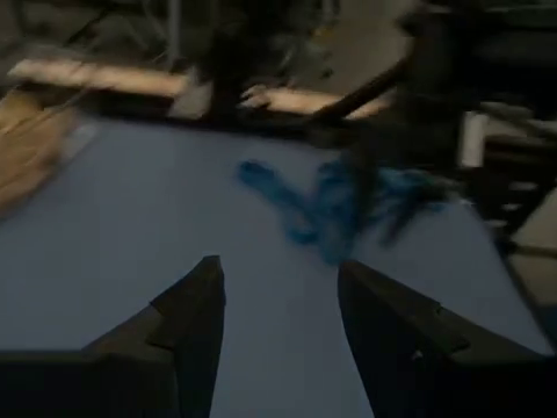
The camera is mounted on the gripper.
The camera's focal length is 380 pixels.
### Let me know the depth of pixel [432, 312]. (in cm) Answer in a sentence.
In this image, the depth of pixel [432, 312] is roughly 7.5 cm.

### Does the camera see pixel [421, 283] at a greater distance than pixel [21, 34]? (Y/N)
N

### what depth is pixel [265, 240] at
(in cm) Answer in a sentence.
The picture puts pixel [265, 240] at a depth of 43.3 cm.

### i need the depth for pixel [525, 34]
(in cm) Answer in a sentence.
The distance between the camera and pixel [525, 34] comes out to 27.4 cm.

### is pixel [417, 398] further away than 3 cm from cam
(Y/N)
Y

### So how far away from us is pixel [127, 297] in this picture, in cm? Answer in a sentence.
The z-distance from the camera to pixel [127, 297] is 34.5 cm.

